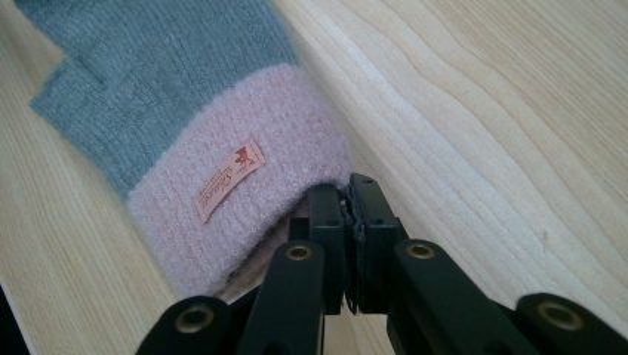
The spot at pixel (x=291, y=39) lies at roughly 0.172 m from the camera.
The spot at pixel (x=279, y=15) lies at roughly 0.176 m from the camera.
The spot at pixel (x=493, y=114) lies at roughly 0.158 m from the camera.
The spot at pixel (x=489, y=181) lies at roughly 0.151 m from the camera.
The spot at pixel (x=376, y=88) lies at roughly 0.164 m from the camera.
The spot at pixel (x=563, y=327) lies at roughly 0.052 m from the camera.
